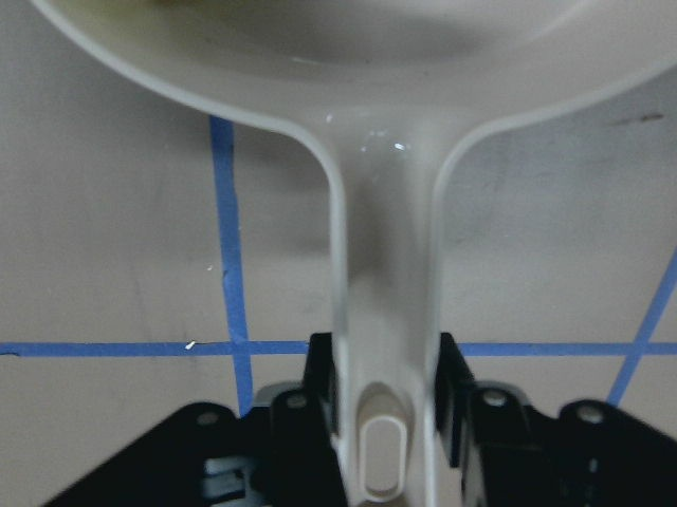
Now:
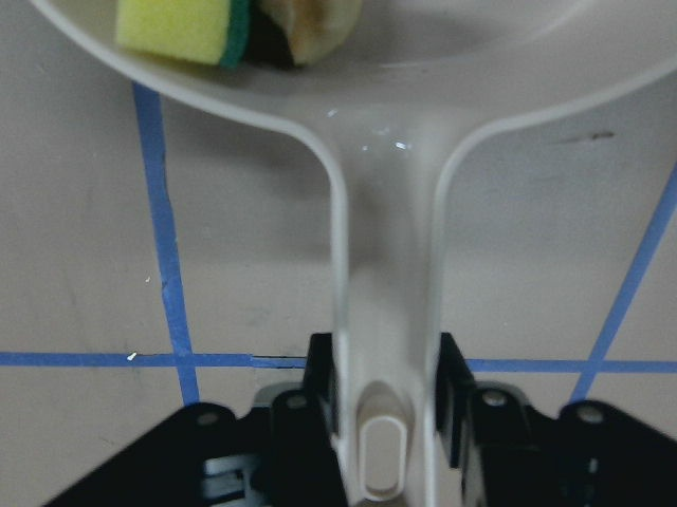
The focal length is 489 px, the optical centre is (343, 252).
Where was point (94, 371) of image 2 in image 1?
[153, 360]
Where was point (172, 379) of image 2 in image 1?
[228, 367]
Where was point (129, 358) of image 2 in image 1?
[187, 347]
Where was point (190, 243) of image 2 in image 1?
[252, 232]
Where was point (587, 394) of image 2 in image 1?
[631, 377]
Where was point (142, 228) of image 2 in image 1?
[206, 218]
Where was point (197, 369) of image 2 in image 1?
[252, 357]
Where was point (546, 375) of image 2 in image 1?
[591, 359]
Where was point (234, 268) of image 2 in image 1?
[293, 256]
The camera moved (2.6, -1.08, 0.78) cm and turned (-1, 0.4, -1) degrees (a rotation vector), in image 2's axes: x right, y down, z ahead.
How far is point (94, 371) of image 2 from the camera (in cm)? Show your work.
In image 1: (153, 360)
Lens distortion: small
With the camera's turn undone = (153, 360) rotated by (1, -0.4, 1) degrees = (148, 348)
Parallax in x = 148 - 94 = 54 px
Pixels from centre = 148 - 343 = -195 px
Depth = (focal length * move right - pixels from centre * move ahead) / parallax = (489 * 2.6 - (-195) * 0.78) / 54 = (1271.4 - (-152.1)) / 54 = 1423.5 / 54 = 26.4 cm
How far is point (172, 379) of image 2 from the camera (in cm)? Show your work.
In image 1: (228, 367)
Lens distortion: small
With the camera's turn undone = (228, 367) rotated by (1, -0.4, 1) degrees = (223, 356)
Parallax in x = 223 - 172 = 51 px
Pixels from centre = 223 - 343 = -120 px
Depth = (focal length * move right - pixels from centre * move ahead) / parallax = (489 * 2.6 - (-120) * 0.78) / 51 = (1271.4 - (-93.6)) / 51 = 1365 / 51 = 26.8 cm
